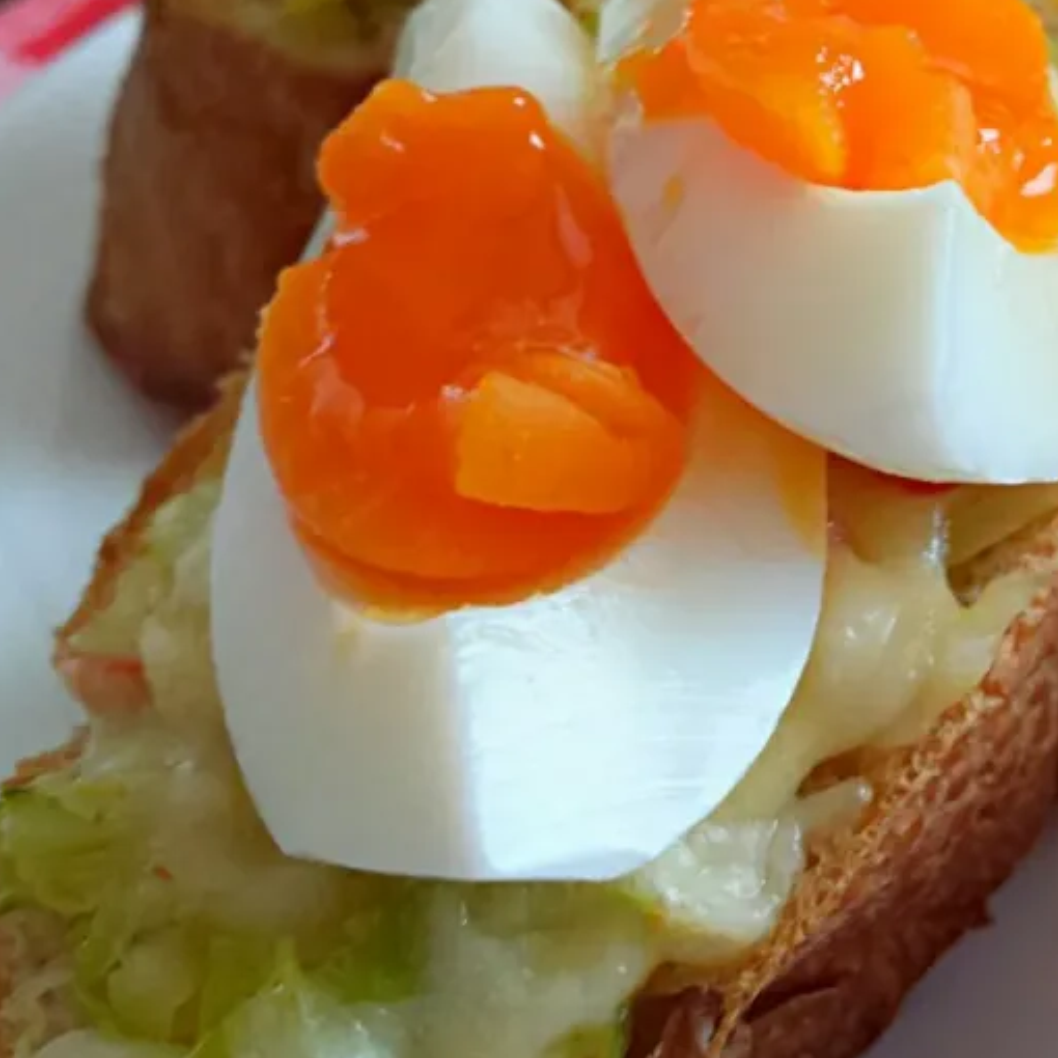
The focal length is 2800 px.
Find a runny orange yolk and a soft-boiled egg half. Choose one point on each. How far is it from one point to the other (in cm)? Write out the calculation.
Runny orange yolk: at (465, 359), depth ~ 15.7 cm
Soft-boiled egg half: at (494, 494), depth ~ 15.2 cm
Difference across the image ~ 0.8 cm
Depth difference = 15.7 - 15.2 = 0.5 cm
Straight-line distance = sqrt(difference across the image**2 + depth difference**2) = sqrt(0.8**2 + 0.5**2) = 0.9 cm
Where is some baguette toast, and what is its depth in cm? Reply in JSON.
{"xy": [335, 44], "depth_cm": 22.1}
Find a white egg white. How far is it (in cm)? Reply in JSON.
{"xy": [536, 669], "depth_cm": 15.3}
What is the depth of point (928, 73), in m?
0.165
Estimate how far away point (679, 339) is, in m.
0.164
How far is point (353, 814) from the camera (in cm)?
15.2
